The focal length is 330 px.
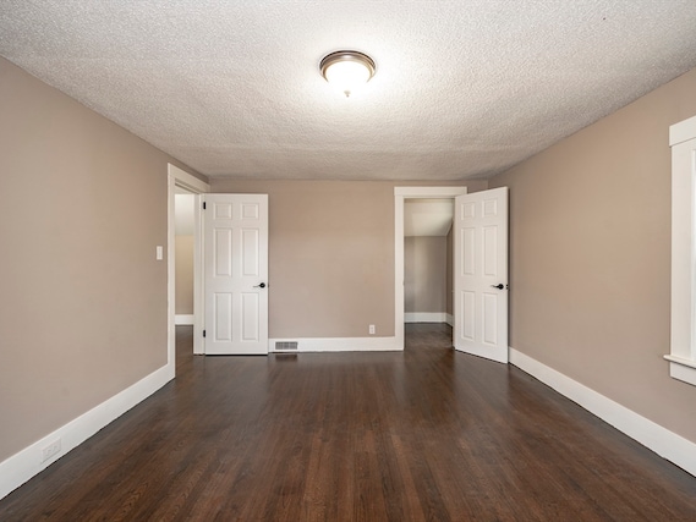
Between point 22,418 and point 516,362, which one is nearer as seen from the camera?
point 22,418

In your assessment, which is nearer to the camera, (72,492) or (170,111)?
(72,492)

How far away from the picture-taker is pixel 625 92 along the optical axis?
2.05 metres

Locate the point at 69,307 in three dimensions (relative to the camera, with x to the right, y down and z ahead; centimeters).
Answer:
(-180, 30, 224)

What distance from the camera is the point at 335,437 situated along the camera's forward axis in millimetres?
2262

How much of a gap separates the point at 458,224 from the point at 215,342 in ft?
11.4

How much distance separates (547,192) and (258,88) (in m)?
2.76

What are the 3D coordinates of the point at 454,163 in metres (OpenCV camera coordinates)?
(1.20, -1.09, 3.63)

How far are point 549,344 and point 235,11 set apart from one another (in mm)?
3497

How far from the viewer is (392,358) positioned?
13.3 feet

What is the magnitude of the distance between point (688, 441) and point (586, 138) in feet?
7.19

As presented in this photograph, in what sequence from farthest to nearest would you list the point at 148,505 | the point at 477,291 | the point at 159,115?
the point at 477,291 → the point at 159,115 → the point at 148,505

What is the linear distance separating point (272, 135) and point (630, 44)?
2.42 metres

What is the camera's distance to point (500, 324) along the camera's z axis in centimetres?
379

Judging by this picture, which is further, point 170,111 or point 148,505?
point 170,111

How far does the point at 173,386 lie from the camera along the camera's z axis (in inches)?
128

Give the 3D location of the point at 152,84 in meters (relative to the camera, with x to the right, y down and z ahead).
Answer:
(-1.19, -1.08, 2.09)

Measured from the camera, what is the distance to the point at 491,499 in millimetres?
1645

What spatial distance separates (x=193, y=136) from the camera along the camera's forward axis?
9.56 ft

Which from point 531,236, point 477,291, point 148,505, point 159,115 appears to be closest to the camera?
point 148,505

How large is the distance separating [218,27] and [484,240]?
11.3 feet

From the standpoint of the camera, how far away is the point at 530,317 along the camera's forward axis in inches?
136

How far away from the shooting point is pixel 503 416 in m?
2.50
